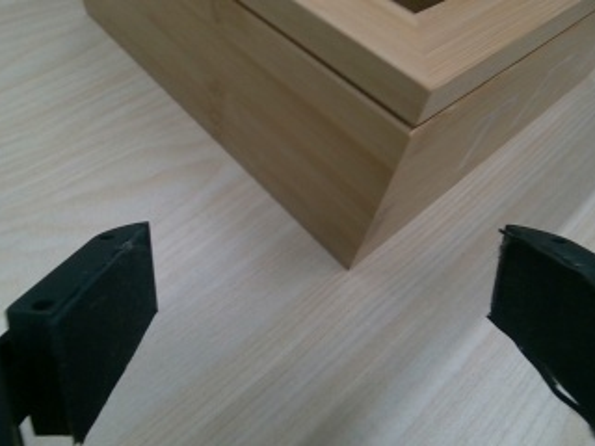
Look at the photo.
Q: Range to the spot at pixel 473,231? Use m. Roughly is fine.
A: about 0.18 m
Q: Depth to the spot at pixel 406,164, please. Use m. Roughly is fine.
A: about 0.12 m
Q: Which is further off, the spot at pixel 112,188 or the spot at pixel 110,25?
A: the spot at pixel 110,25
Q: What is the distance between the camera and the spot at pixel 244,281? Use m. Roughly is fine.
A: about 0.15 m
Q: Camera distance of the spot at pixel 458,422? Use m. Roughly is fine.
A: about 0.13 m
